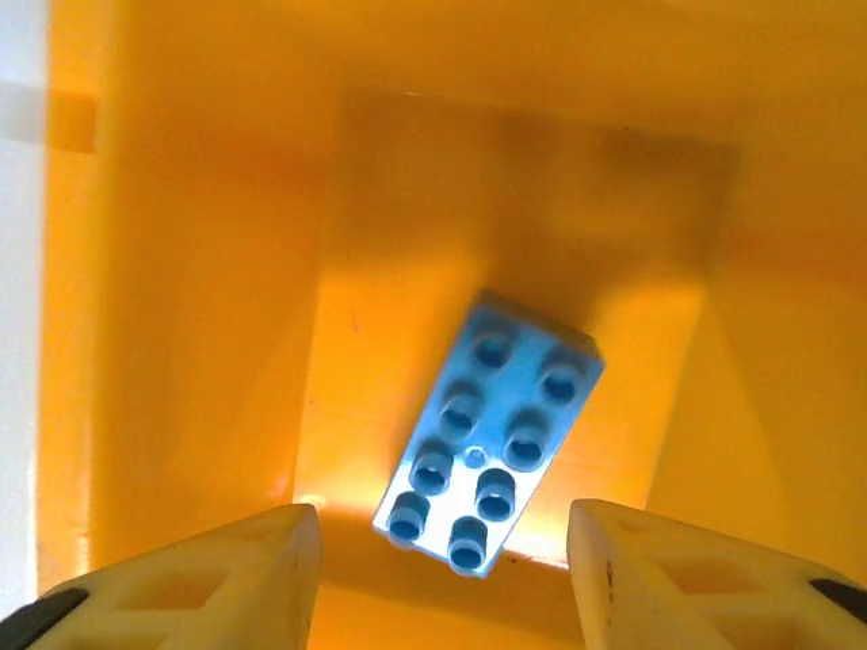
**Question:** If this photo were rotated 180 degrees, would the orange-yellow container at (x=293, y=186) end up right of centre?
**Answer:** yes

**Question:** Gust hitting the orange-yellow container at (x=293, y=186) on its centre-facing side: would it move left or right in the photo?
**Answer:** left

